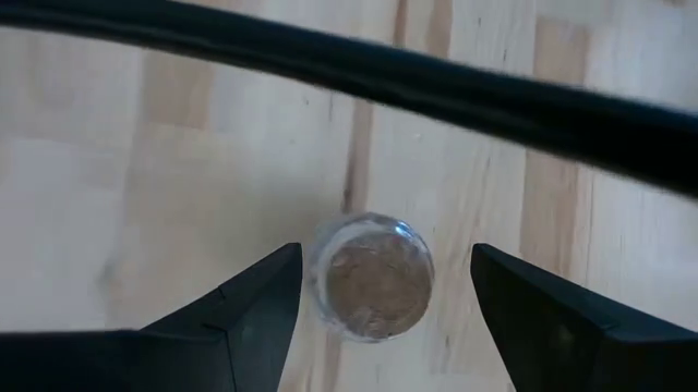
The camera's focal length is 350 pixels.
Q1. How far the fingers are from the small cork-topped jar?
A1. 1.1 centimetres

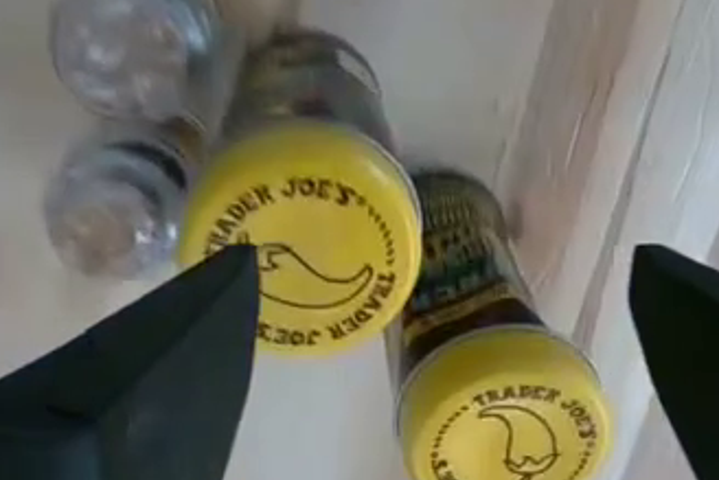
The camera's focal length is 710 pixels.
Q2. How far the fingers are from the yellow-lidded spice jar at pixel <303, 191>?
(a) 8.4 centimetres
(b) 18.5 centimetres
(c) 3.8 centimetres
A2. c

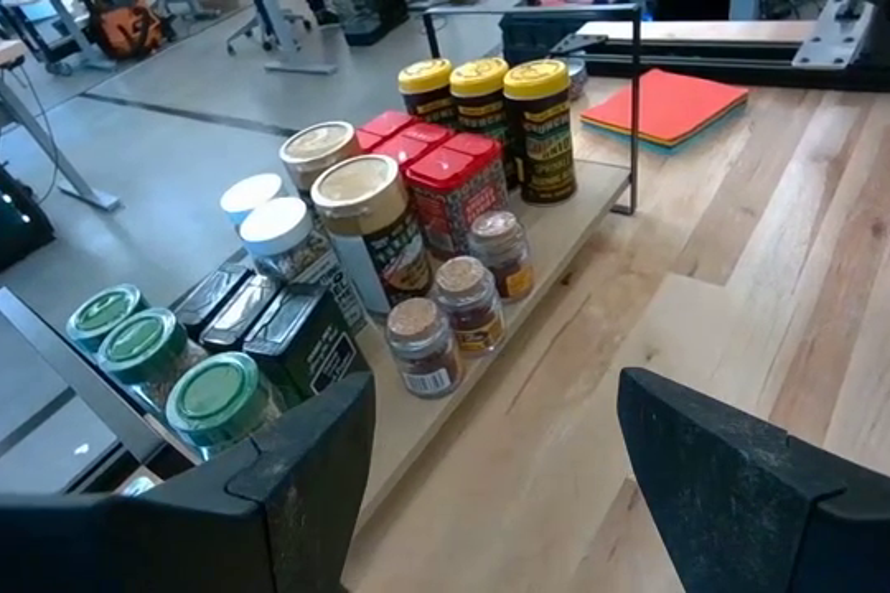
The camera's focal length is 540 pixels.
Q3. How far the fingers are from the tan-lidded jar at pixel <360, 196>?
(a) 23.4 centimetres
(b) 38.4 centimetres
A3. a

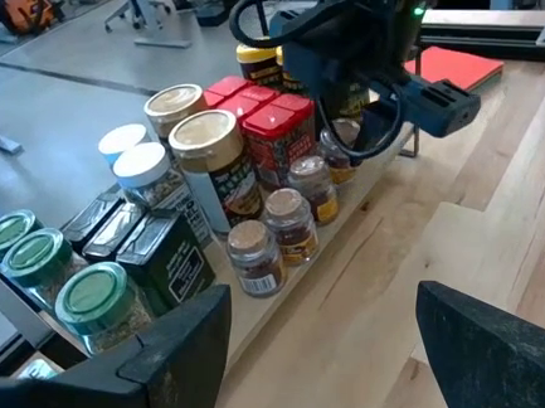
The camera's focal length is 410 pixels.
Q4. How far the fingers are from the tan-lidded jar at pixel <205, 139>?
(a) 36.6 centimetres
(b) 15.9 centimetres
(c) 55.7 centimetres
(d) 24.1 centimetres
A4. d

